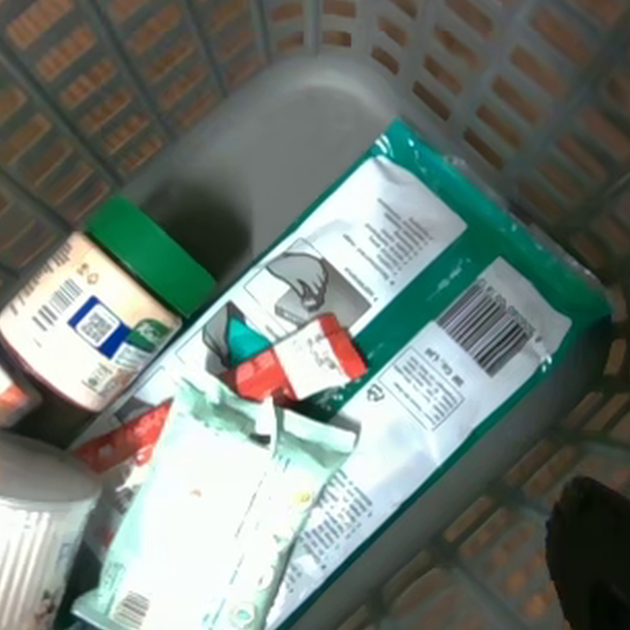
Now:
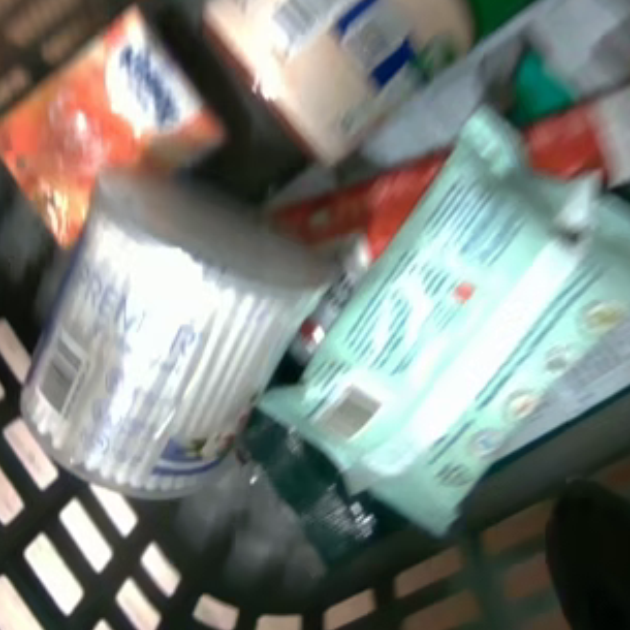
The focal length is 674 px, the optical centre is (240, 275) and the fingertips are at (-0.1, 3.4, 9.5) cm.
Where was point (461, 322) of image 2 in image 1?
[197, 514]
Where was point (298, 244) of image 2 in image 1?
[87, 472]
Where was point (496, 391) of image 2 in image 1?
[238, 568]
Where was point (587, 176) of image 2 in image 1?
[275, 396]
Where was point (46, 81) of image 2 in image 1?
out of view
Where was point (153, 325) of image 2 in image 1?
out of view
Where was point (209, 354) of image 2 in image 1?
out of view
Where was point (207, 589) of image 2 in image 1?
out of view
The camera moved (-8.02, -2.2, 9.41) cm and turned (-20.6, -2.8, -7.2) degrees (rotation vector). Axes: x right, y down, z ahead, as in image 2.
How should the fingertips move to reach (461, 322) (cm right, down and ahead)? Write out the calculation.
Match in image 1: (197, 514)
Lens distortion: small
Corrected for the turn = (197, 514) rotated by (20.6, 2.8, 7.2) degrees = (219, 258)
Shift in x = 219 - 461 = -242 px
Pixels from centre = 219 - 240 = -21 px
Depth = (focal length * move right - pixels from centre * move ahead) / shift = (674 * (-8.02) - (-21) * 9.41) / (-242) = (-5405.48 - (-197.61)) / (-242) = -5207.87 / (-242) = 21.5 cm
Right of the camera = (x - centre x) * depth / focal length = (461 - 240) * 21.5 / 674 = 7.0 cm
Down from the camera = (y - centre y) * depth / focal length = (322 - 275) * 21.5 / 674 = 1.5 cm
From the fingertips = (right, down, depth) - fingertips = (7.0, 1.5, 21.5) - (-0.1, 3.4, 9.5) = (7.1, -1.9, 12.0) cm
If I closed now, would that point be between the fingertips? no
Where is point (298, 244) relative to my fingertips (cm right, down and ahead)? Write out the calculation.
Match in image 1: (87, 472)
Lens distortion: small
Corrected for the turn = (87, 472) rotated by (20.6, 2.8, 7.2) degrees = (118, 206)
Shift in x = 118 - 298 = -180 px
Pixels from centre = 118 - 240 = -122 px
Depth = (focal length * move right - pixels from centre * move ahead) / shift = (674 * (-8.02) - (-122) * 9.41) / (-180) = (-5405.48 - (-1148.02)) / (-180) = -4257.46 / (-180) = 23.7 cm
Right of the camera = (x - centre x) * depth / focal length = (298 - 240) * 23.7 / 674 = 2.0 cm
Down from the camera = (y - centre y) * depth / focal length = (244 - 275) * 23.7 / 674 = -1.1 cm
From the fingertips = (right, down, depth) - fingertips = (2.0, -1.1, 23.7) - (-0.1, 3.4, 9.5) = (2.1, -4.5, 14.2) cm
If I closed now, would that point be between the fingertips? no
